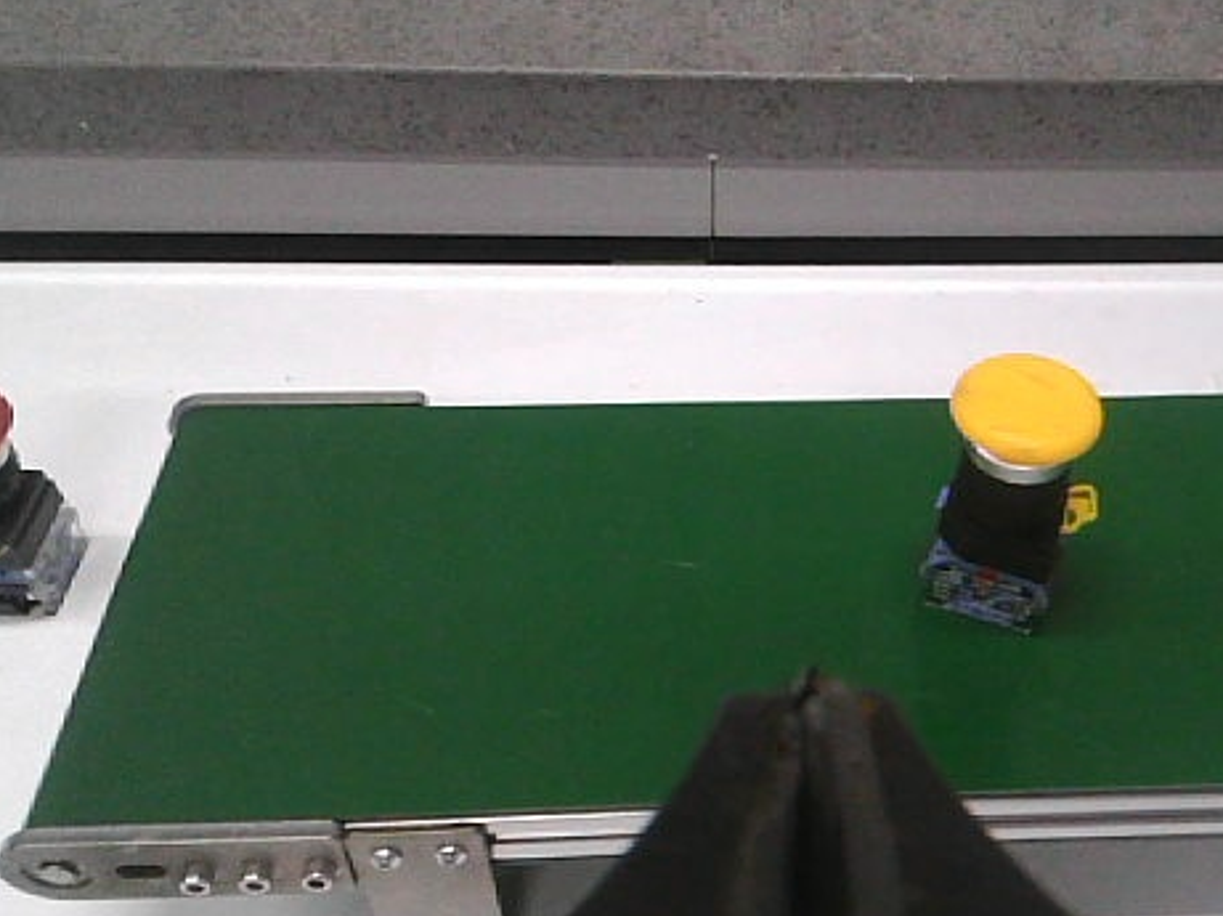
Would a 90 mm slot accommodate the yellow button widthwise? (Y/N) Y
How far is it from the yellow button at column 1025, row 407 over to the green conveyor belt at column 388, row 611? The distance separating the yellow button at column 1025, row 407 and the green conveyor belt at column 388, row 611 is roughly 183 mm.
What's the depth to the yellow button? Measured from the camera, the yellow button is 332 mm away.
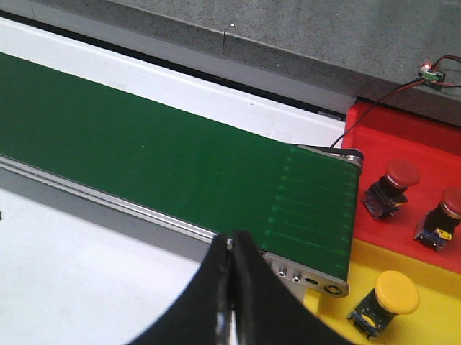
How far is it from the grey speckled stone ledge at column 327, row 53 over to the green conveyor belt at column 218, row 176? The distance separating the grey speckled stone ledge at column 327, row 53 and the green conveyor belt at column 218, row 176 is roughly 275 mm.
What's the depth to the red button at column 402, row 172? Measured from the camera, the red button at column 402, row 172 is 403 mm away.
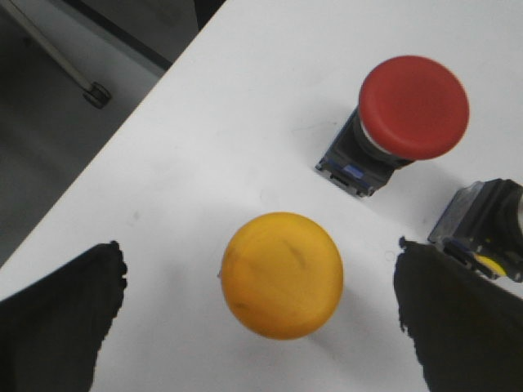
What's the depth to the yellow button at column 282, row 269? Measured from the camera, the yellow button at column 282, row 269 is 123 mm away.
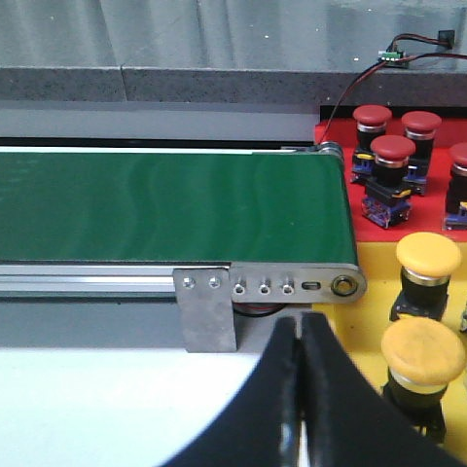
What's the depth to the yellow-capped button at column 421, row 349? Measured from the camera, the yellow-capped button at column 421, row 349 is 220 mm away.
